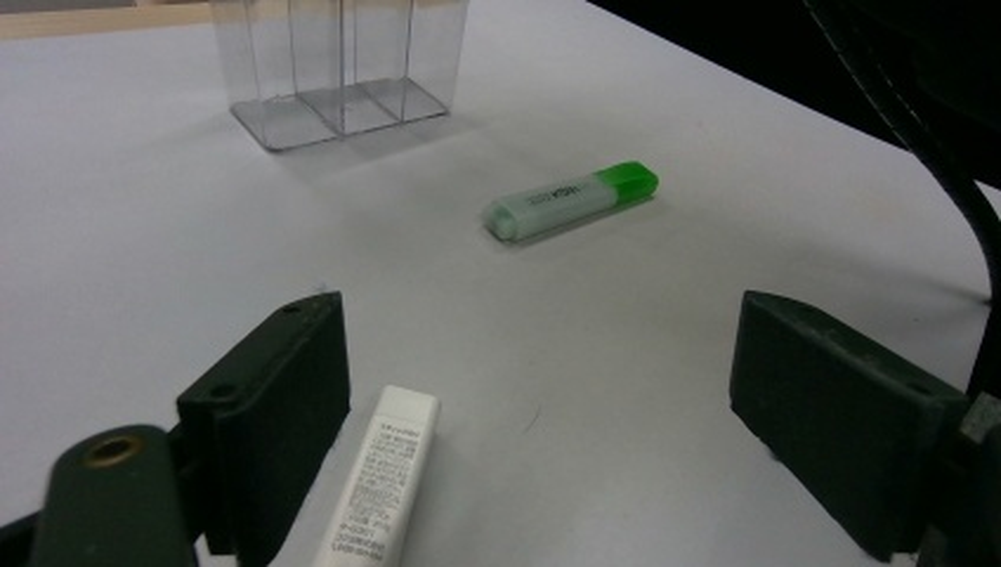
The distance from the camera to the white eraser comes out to 14.1 centimetres.
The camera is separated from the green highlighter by 27.7 centimetres.
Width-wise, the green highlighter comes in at 2.3 centimetres.
